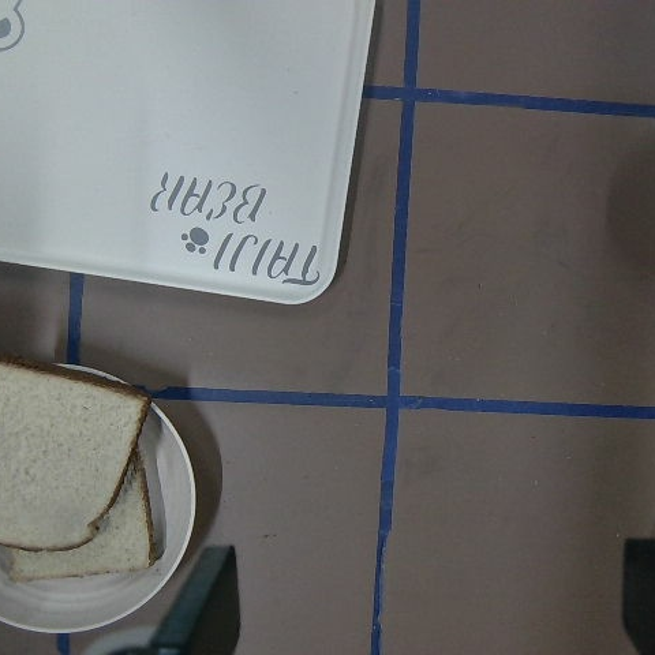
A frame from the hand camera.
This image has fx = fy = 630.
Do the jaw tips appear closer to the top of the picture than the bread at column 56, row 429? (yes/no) no
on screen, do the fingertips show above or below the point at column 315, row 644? above
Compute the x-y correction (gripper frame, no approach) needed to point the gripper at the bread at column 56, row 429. 234 millimeters to the left; 42 millimeters down
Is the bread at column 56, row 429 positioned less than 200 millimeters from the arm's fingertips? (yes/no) no
